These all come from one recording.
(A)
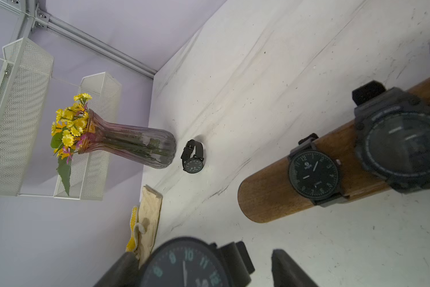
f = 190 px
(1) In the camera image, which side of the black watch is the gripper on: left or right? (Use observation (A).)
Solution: Left
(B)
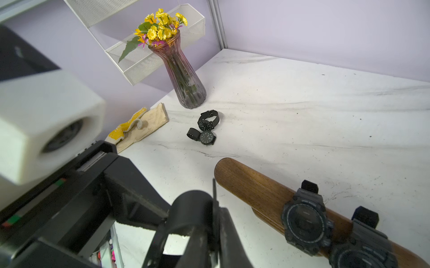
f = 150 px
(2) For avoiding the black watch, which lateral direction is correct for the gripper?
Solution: Left
